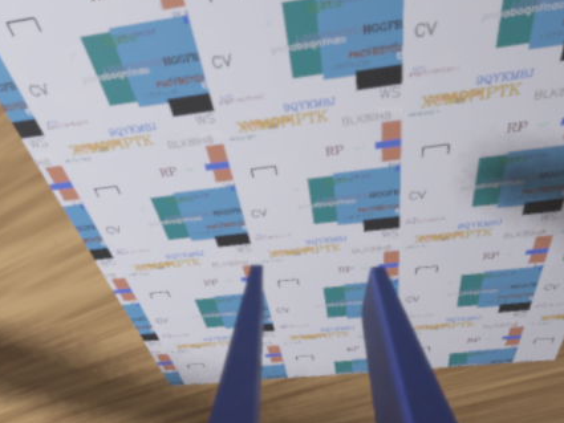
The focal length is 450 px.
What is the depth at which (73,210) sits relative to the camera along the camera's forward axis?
17.4 cm

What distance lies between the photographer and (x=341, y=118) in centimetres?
14.8

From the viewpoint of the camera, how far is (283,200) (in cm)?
16.9

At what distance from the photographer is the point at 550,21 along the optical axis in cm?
12.8

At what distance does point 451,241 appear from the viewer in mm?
182

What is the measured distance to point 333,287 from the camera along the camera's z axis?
0.200 metres

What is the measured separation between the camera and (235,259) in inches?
7.46
